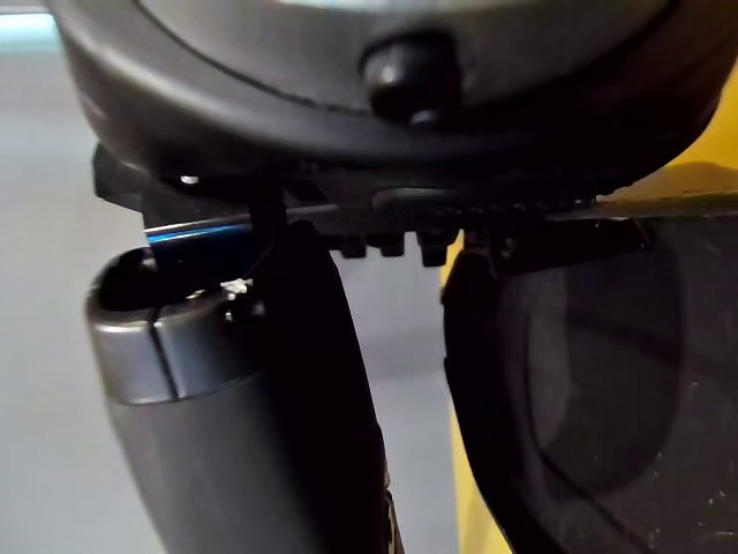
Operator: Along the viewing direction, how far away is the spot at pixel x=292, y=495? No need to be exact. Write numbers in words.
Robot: six centimetres
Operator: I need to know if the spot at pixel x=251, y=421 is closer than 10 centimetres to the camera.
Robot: yes
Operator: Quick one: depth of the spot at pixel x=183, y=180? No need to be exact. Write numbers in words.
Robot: seven centimetres
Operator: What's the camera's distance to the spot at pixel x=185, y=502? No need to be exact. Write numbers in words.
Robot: six centimetres
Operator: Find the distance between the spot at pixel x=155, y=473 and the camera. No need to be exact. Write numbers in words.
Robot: six centimetres
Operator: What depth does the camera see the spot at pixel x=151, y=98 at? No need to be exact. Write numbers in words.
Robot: five centimetres
